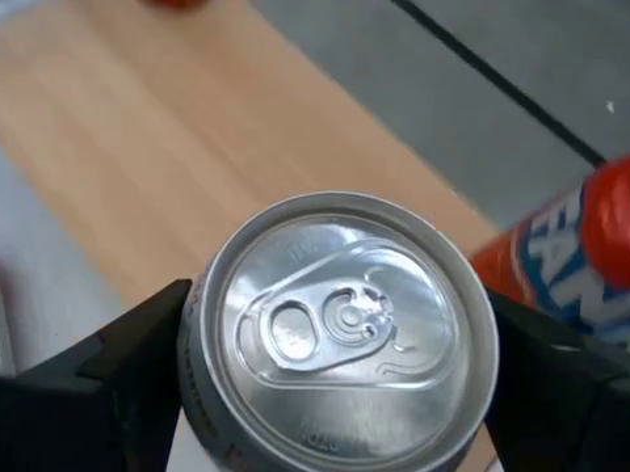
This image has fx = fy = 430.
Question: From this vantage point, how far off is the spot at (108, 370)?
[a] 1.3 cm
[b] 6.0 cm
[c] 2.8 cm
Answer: b

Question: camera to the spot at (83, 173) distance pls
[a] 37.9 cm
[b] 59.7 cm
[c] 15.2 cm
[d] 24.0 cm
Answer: d

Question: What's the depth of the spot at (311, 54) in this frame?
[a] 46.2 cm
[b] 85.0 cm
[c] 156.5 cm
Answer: c

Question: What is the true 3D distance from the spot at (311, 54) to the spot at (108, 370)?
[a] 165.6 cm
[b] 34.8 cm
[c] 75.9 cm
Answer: a

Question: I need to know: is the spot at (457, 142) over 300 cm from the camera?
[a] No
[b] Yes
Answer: a

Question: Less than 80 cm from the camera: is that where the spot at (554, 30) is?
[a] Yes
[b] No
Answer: b

